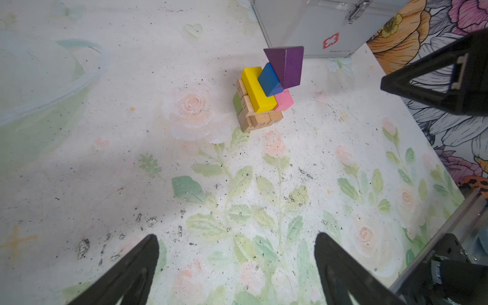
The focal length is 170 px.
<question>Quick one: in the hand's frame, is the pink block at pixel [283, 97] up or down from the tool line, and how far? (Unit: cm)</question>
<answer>A correction of 3.5cm up.</answer>
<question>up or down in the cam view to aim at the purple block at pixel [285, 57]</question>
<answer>Up, in its own frame.</answer>
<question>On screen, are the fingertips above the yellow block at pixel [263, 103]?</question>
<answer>No.</answer>
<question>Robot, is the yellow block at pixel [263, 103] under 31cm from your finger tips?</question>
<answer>Yes</answer>
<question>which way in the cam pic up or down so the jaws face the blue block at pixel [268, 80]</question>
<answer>The answer is up.</answer>
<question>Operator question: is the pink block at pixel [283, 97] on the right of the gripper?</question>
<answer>Yes</answer>
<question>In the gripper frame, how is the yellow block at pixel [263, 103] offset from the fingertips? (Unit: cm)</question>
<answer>Move the gripper 3.7cm to the right, 3.2cm up and 17.2cm forward.</answer>
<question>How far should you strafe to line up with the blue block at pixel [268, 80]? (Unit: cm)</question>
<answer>Best guess: 4.3cm to the right.</answer>
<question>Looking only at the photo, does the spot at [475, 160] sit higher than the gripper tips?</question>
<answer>Yes.</answer>
